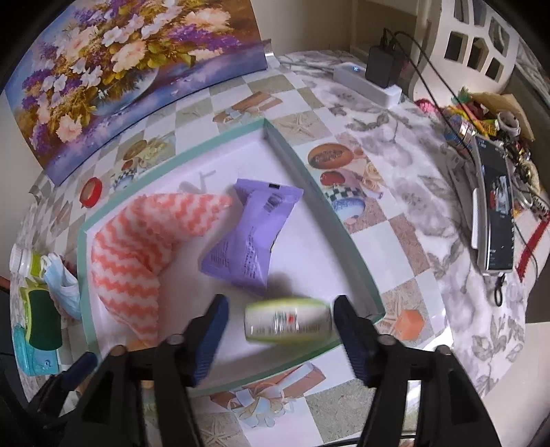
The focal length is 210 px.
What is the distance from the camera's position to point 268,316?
109 millimetres

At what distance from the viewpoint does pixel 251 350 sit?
16.0 centimetres

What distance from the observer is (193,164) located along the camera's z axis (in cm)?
22.2

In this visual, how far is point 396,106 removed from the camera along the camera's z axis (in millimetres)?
246

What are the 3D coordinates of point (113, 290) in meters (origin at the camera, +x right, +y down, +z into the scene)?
(-0.147, 0.043, 0.143)

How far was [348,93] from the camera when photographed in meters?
0.260

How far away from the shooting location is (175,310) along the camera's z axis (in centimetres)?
17.7

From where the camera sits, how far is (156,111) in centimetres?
30.3

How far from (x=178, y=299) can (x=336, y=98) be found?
33.7cm

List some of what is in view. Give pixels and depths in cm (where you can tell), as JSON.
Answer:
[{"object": "orange-and-white zigzag cloth", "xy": [138, 241], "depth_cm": 15.5}, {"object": "phone", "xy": [495, 206]}, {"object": "power strip", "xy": [368, 83], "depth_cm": 23.3}, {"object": "green-and-white packet", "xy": [289, 320], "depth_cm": 10.8}, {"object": "purple packet", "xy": [251, 234], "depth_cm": 15.5}]

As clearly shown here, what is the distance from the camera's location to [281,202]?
0.542 ft

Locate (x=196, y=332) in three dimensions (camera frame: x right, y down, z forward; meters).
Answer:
(-0.035, 0.038, 0.079)

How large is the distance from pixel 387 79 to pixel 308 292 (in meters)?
0.309

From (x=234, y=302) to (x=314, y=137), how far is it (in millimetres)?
203

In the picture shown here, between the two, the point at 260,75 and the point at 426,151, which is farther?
the point at 260,75

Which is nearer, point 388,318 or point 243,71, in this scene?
point 388,318

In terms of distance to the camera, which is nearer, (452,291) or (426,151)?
(452,291)

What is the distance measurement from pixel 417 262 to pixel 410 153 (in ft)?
0.469
